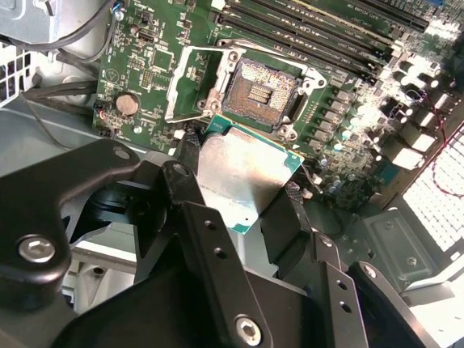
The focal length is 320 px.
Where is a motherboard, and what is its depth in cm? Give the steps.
Position in the image: (343, 84)
Opposite edges: (95, 105), (455, 105)
Size in the image = 455 − 95 = 360 px
Actual size ≈ 32.4 cm
Depth = focal length × actual size / size in the image = 320 × 32.4 / 360 = 28.8 cm
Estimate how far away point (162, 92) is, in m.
0.296
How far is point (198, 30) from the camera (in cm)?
26.4
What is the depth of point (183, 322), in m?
0.068
